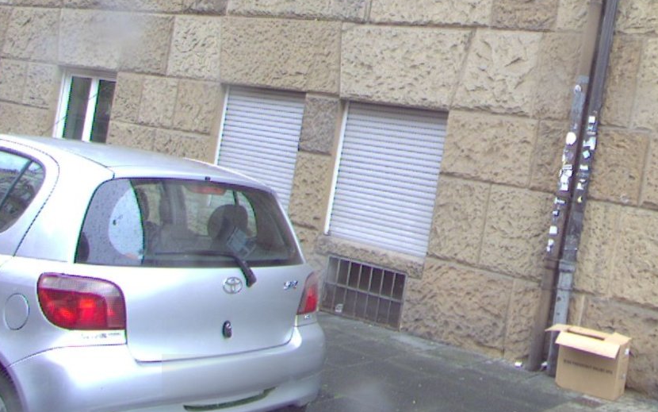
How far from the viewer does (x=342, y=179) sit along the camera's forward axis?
8418mm

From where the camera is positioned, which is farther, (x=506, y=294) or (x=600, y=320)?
(x=506, y=294)

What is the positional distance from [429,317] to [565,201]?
179 cm

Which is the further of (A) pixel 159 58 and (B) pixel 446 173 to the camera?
(A) pixel 159 58

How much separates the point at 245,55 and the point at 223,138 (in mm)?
999

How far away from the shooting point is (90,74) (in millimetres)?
11690

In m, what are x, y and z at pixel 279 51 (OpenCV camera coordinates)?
(-0.52, -1.66, 9.07)

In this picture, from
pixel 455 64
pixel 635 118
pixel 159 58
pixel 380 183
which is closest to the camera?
pixel 635 118

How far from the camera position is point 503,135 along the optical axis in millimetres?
7022

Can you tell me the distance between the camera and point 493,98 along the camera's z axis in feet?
23.3

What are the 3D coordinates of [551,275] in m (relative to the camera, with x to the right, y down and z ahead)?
(1.89, 0.57, 6.47)

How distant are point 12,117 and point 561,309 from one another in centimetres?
921

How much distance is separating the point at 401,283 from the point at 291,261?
3.94 meters

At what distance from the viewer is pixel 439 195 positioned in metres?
7.46

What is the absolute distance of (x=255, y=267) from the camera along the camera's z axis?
3.87 m

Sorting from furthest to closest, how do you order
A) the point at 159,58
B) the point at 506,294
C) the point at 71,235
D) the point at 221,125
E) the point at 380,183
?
the point at 159,58 > the point at 221,125 > the point at 380,183 > the point at 506,294 > the point at 71,235

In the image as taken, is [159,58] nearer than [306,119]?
No

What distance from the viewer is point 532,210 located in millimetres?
6754

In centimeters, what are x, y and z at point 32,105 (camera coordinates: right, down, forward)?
(-414, -139, 1229)

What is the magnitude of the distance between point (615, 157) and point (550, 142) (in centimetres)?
64

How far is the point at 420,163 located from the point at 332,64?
1521 mm

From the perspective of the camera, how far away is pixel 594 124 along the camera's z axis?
20.7 ft

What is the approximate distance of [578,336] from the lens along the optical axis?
6.26 meters
